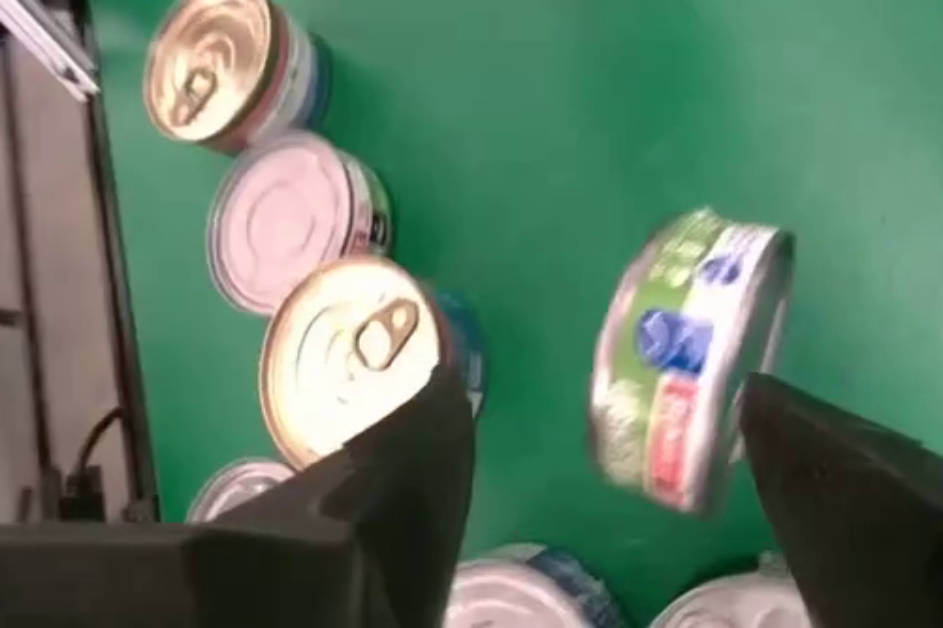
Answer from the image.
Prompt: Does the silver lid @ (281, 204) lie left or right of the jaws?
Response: Confirmed: left.

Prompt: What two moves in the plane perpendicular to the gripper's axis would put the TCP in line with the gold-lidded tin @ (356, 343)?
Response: It's 87 mm left and 44 mm down.

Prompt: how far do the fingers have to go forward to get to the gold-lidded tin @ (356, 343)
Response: Something like 114 mm.

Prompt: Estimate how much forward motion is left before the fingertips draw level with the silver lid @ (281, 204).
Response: Approximately 176 mm.

